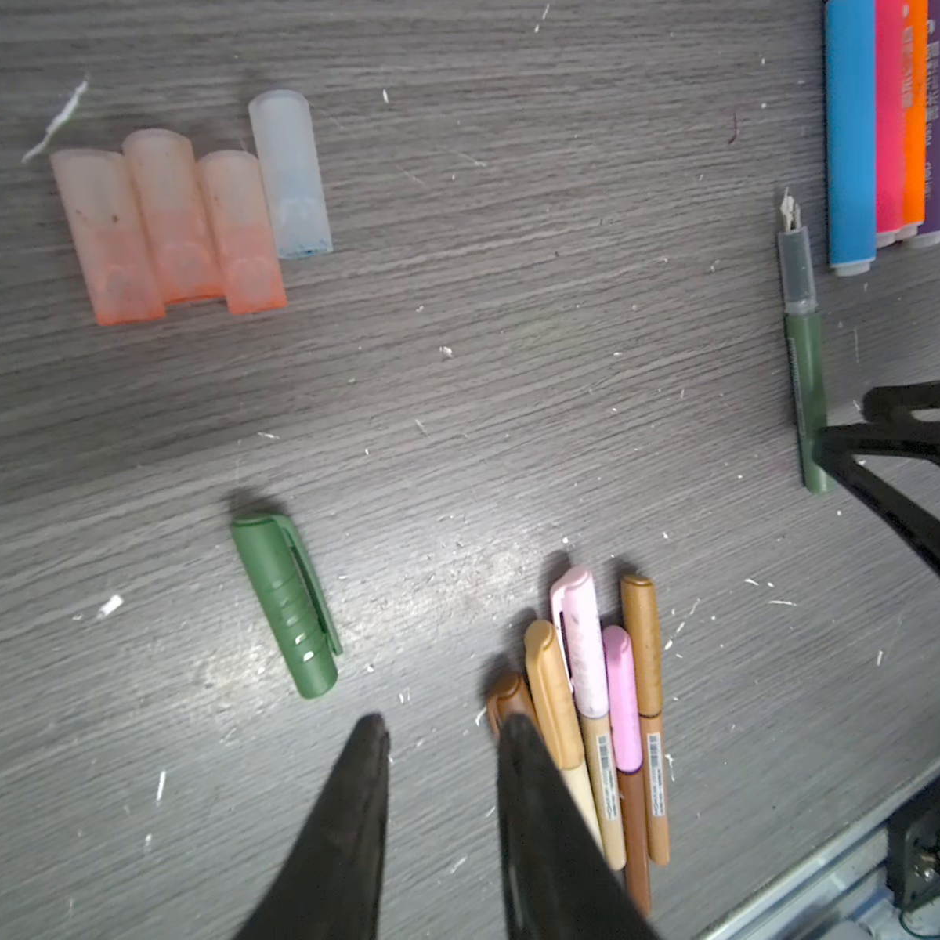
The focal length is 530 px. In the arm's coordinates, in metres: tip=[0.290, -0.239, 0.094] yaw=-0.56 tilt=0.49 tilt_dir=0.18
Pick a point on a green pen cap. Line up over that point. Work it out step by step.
Green pen cap: at (272, 550)
Where the gripper would land: (338, 579)
Offset right in the picture ≈ -0.021 m
Offset up in the picture ≈ 0.016 m
Picture right, in the arm's axes = (cos(yaw), sin(yaw)) = (cos(-0.56), sin(-0.56)) = (0.847, -0.531)
Picture up, in the arm's axes = (-sin(yaw), cos(yaw)) = (0.531, 0.847)
Move = offset right * picture right + offset up * picture up = -0.021 * (0.847, -0.531) + 0.016 * (0.531, 0.847) = (-0.009, 0.025) m
Target = tip + move = (0.290, -0.239) + (-0.009, 0.025) = (0.281, -0.214) m
Distance to move = sqrt((-0.009)^2 + 0.025^2) = 0.027 m
Already lined up (within 0.02 m)? 0.027 >= 0.02, so no
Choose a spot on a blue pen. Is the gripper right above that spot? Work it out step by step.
Blue pen: at (846, 128)
Where the gripper would land: (338, 579)
Offset right in the picture ≈ 0.205 m
Offset up in the picture ≈ 0.153 m
Picture right, in the arm's axes = (cos(yaw), sin(yaw)) = (cos(-0.56), sin(-0.56)) = (0.847, -0.531)
Picture up, in the arm's axes = (-sin(yaw), cos(yaw)) = (0.531, 0.847)
Move = offset right * picture right + offset up * picture up = 0.205 * (0.847, -0.531) + 0.153 * (0.531, 0.847) = (0.255, 0.021) m
Target = tip + move = (0.290, -0.239) + (0.255, 0.021) = (0.545, -0.218) m
Distance to move = sqrt(0.255^2 + 0.021^2) = 0.256 m
Lined up (within 0.02 m)? 0.256 >= 0.02, so no
